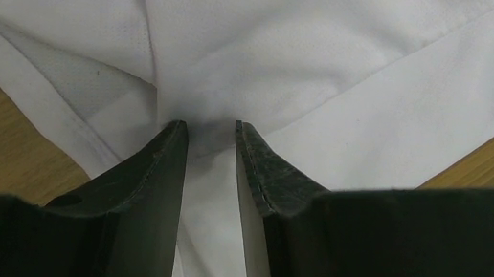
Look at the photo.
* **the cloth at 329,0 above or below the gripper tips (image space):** Above
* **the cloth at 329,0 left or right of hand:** Right
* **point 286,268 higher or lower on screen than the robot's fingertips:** Lower
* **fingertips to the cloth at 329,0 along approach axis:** 3 centimeters
